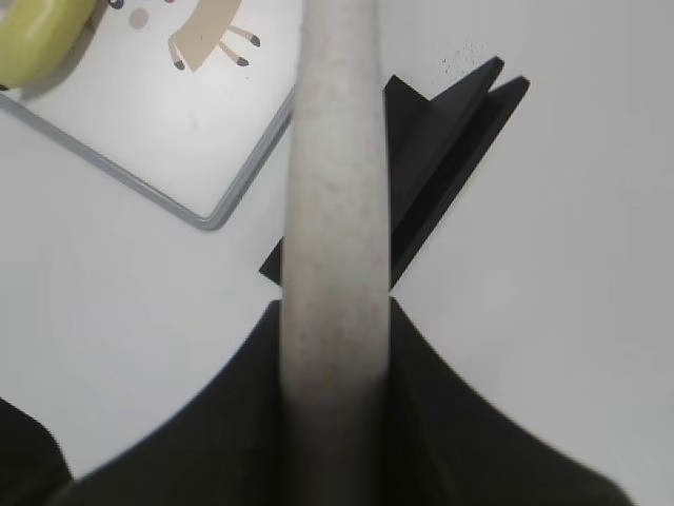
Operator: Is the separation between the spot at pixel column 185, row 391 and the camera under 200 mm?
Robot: no
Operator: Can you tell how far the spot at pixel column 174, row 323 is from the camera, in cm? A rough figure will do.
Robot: 34 cm
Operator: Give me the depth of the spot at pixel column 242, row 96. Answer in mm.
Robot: 331 mm
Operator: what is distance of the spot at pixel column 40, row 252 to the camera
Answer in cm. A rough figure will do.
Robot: 33 cm
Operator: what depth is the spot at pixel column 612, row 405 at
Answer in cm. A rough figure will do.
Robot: 38 cm
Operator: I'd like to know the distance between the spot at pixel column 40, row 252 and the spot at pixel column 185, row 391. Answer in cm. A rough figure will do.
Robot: 13 cm
